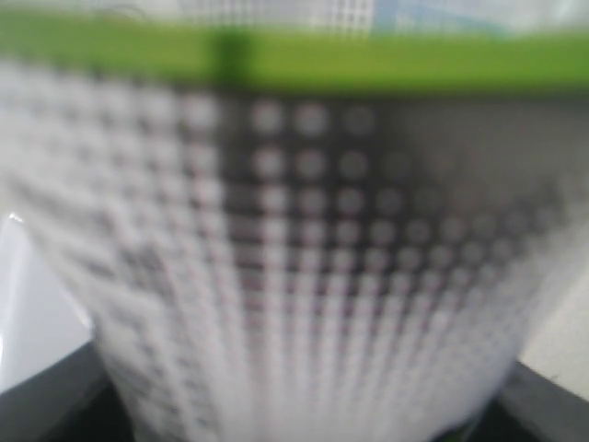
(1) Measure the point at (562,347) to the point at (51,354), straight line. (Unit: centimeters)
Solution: 19.1 cm
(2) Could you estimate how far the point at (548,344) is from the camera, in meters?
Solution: 0.160 m
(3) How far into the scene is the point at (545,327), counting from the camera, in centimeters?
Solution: 16.7 cm
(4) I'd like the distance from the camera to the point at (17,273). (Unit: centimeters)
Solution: 22.5 cm
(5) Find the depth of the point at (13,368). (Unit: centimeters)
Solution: 17.6 cm
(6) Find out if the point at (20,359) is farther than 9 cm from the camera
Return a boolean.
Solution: True
